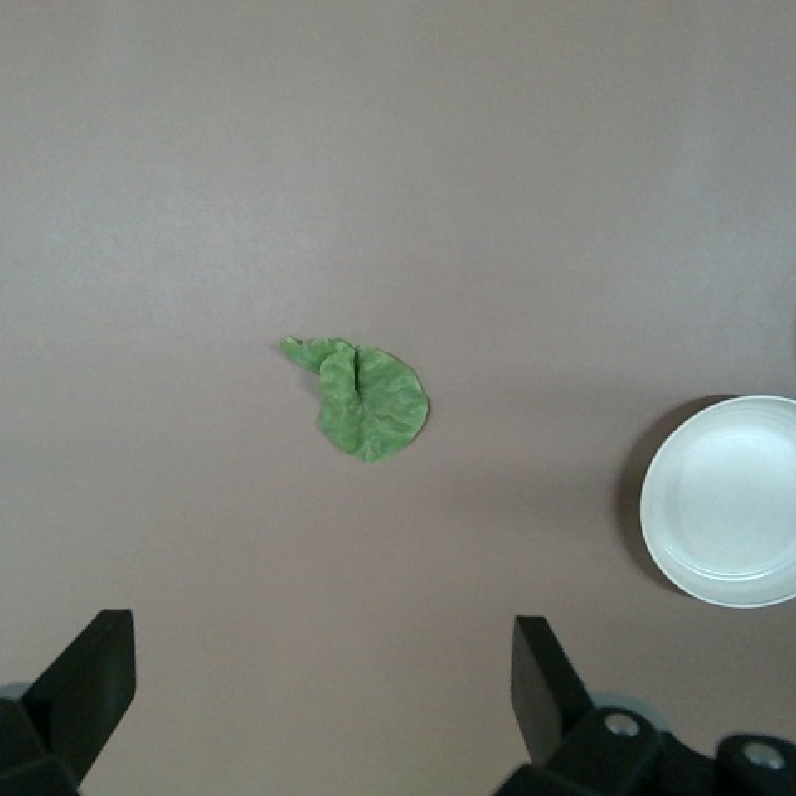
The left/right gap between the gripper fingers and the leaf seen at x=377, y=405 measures 21 mm to the right.
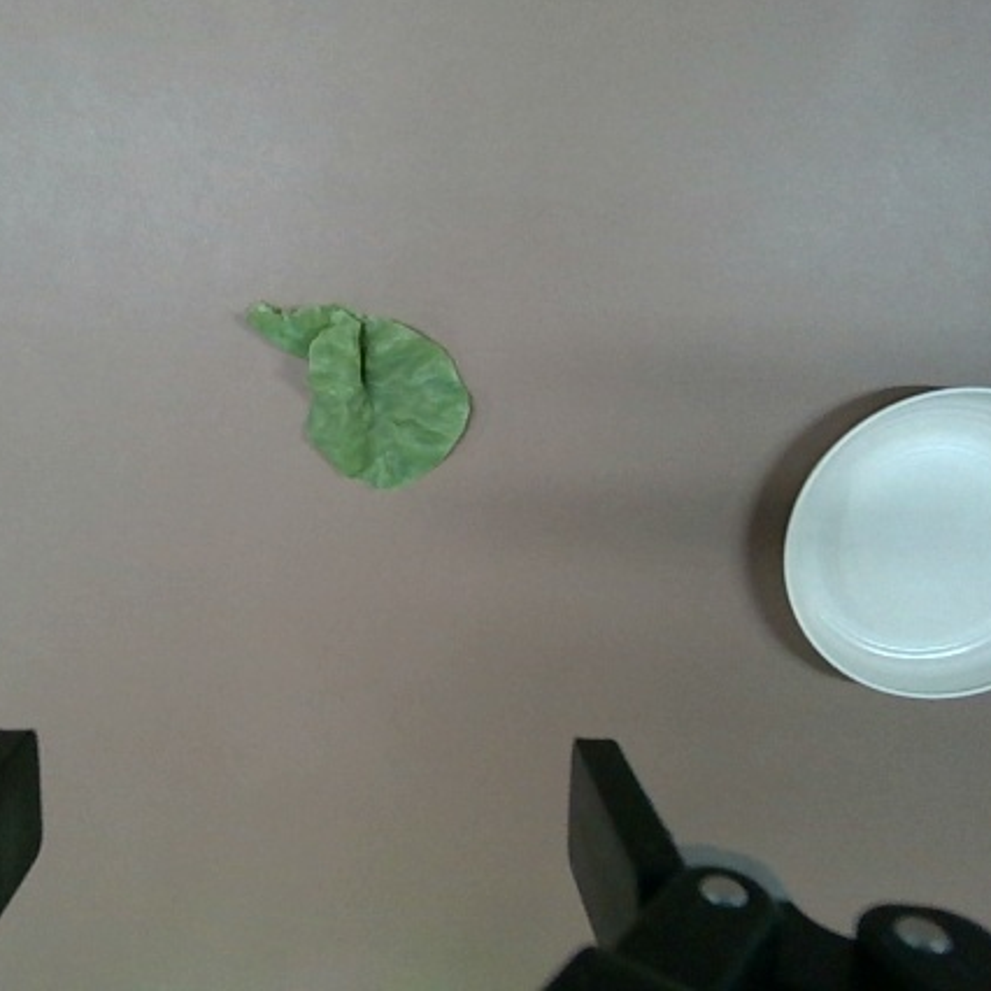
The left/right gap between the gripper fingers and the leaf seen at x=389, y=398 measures 26 mm to the right.
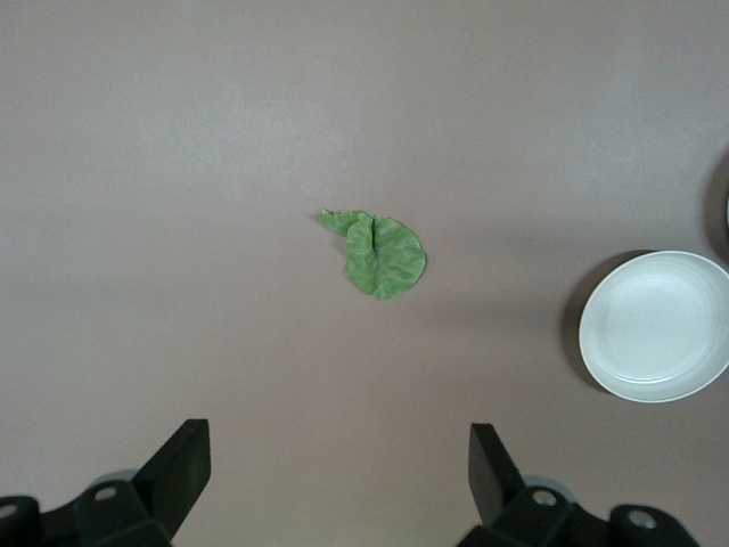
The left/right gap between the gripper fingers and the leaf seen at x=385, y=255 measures 32 mm to the right.
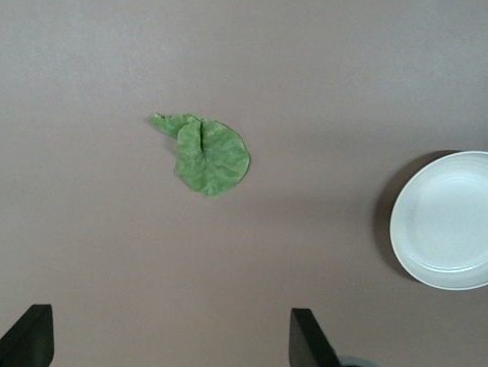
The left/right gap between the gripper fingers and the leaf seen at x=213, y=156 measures 32 mm to the right.
